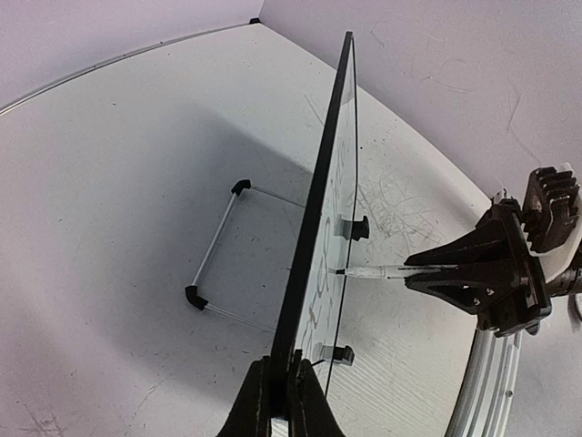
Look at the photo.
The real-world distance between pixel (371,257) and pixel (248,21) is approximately 0.681 m.
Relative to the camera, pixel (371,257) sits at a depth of 0.382 m.
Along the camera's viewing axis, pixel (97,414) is 0.186 m out.
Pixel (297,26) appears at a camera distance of 0.688 m.
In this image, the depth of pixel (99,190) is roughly 0.300 m.
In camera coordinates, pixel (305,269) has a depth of 0.098 m.
